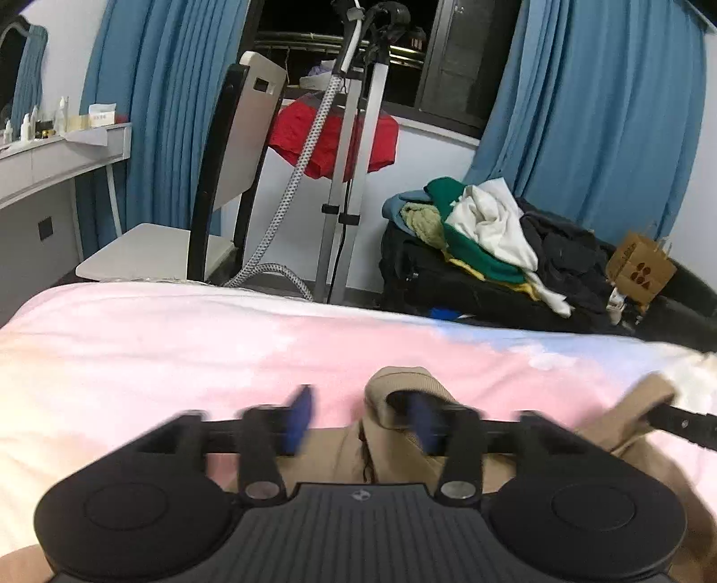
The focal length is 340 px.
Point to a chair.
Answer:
(233, 148)

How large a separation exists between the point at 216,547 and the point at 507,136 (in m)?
1.39

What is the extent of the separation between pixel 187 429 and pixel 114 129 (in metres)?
1.49

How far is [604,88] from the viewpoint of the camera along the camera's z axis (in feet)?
3.01

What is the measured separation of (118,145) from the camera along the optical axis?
985 mm

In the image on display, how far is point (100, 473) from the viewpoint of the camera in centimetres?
5.0

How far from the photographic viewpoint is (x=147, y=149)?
1.11 metres

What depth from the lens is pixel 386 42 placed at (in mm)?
575

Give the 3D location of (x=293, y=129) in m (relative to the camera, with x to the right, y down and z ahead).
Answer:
(-0.200, -0.506, 0.828)

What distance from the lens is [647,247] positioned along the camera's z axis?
1043 millimetres

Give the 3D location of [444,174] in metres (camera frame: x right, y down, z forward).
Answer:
(0.322, -0.541, 1.238)

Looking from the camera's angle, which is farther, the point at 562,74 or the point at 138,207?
the point at 138,207

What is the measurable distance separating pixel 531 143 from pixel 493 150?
0.17m

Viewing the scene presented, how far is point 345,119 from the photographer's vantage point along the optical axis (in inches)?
30.93

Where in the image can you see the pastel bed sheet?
[179, 340]

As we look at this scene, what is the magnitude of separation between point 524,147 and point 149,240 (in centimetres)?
135.9

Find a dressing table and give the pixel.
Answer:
[53,152]

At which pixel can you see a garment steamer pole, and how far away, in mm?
(344, 134), 807 mm

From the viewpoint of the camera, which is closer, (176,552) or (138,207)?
(176,552)

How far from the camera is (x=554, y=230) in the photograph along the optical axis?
2.777ft

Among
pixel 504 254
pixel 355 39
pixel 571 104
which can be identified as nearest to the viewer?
pixel 355 39

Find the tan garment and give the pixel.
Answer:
[403, 385]
